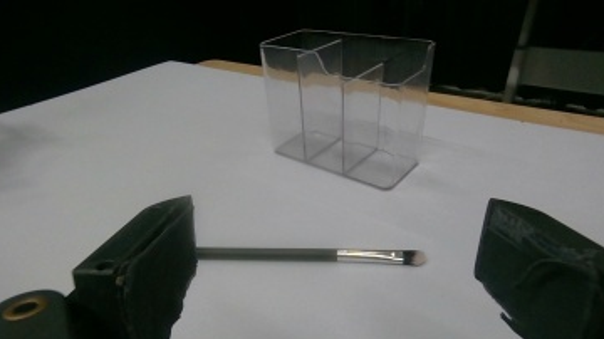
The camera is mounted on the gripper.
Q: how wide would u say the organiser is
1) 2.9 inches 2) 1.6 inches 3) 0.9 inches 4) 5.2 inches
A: 4
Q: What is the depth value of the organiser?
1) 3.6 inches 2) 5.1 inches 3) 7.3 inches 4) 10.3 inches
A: 4
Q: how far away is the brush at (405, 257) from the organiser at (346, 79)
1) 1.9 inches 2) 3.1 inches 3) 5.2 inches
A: 3
